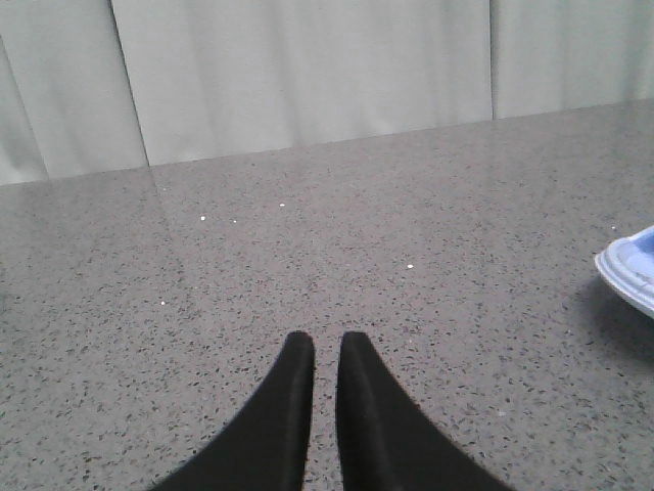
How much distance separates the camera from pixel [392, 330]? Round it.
11 in
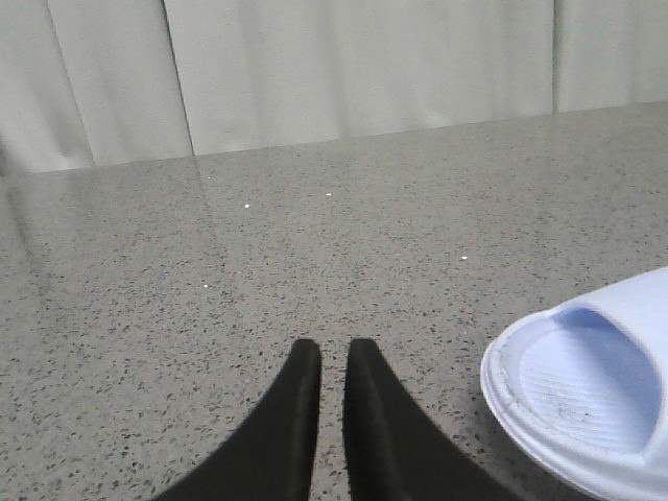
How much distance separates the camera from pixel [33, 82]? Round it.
23 in
